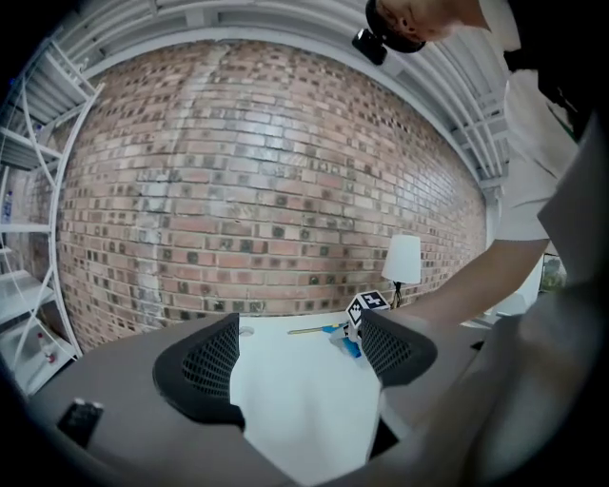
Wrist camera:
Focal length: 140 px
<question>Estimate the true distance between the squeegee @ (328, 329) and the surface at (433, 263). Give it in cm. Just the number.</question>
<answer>104.2</answer>
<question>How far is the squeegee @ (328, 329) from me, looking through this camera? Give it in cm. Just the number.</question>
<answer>49.0</answer>
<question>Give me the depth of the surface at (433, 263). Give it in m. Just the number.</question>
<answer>0.910</answer>
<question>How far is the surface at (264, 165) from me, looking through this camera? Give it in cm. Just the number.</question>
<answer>50.8</answer>
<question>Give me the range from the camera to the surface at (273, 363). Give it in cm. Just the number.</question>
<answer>31.2</answer>
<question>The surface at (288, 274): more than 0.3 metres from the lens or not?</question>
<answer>Yes</answer>
